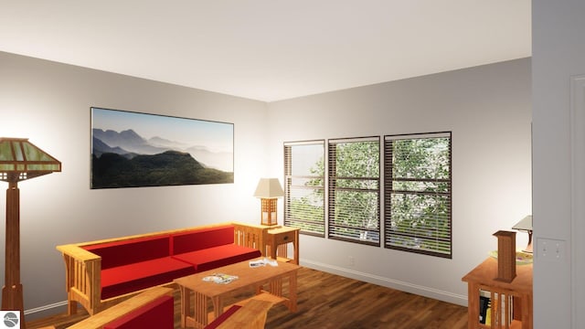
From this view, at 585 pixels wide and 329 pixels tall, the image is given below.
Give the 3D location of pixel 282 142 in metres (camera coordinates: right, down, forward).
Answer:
(-0.16, -0.36, 6.08)

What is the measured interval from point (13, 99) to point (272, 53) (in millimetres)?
2570

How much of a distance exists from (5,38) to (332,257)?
4.48 m

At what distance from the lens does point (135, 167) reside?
4.59 metres

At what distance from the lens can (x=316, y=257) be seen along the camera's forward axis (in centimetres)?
562

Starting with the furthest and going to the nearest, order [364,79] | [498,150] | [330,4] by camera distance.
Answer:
[364,79]
[498,150]
[330,4]

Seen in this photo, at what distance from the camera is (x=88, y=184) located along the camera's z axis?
4.19 meters

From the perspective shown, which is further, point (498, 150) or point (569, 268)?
point (498, 150)

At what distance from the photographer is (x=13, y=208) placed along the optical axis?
2711 mm

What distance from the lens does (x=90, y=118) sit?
4.20 m

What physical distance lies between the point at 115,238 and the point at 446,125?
4074mm

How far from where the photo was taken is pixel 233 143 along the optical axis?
18.7ft

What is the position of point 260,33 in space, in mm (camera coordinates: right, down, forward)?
(-266, -1107, 3166)

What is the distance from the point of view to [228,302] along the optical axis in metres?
4.36

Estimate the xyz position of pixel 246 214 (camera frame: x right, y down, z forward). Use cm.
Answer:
(-73, 78, 590)

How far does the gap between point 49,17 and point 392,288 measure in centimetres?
454

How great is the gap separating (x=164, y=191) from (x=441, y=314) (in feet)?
11.7

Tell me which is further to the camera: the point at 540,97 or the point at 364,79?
the point at 364,79

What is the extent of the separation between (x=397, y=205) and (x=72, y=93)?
3.99 meters

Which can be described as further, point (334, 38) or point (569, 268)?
point (334, 38)

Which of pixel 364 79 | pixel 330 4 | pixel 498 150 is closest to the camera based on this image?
pixel 330 4

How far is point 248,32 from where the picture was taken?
3.14 metres

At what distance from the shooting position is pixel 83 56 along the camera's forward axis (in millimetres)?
3754
